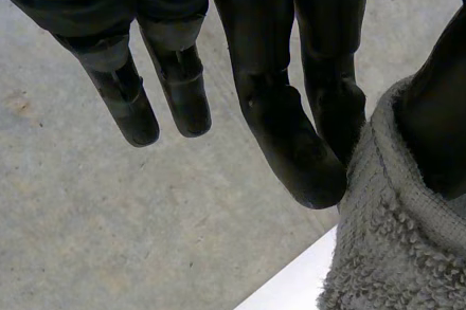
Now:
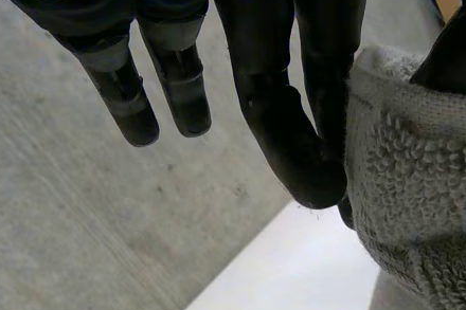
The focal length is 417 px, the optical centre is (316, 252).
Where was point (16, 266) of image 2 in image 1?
[215, 183]
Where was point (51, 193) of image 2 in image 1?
[240, 130]
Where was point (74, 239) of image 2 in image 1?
[253, 167]
